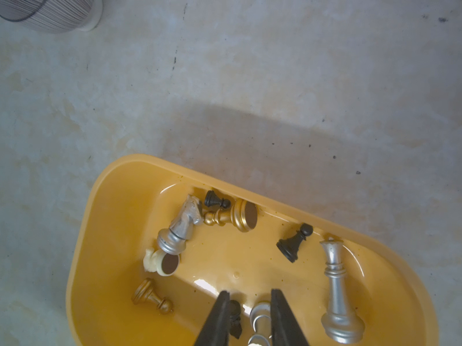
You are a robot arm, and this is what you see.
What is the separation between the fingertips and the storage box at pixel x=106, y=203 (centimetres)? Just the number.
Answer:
14.5
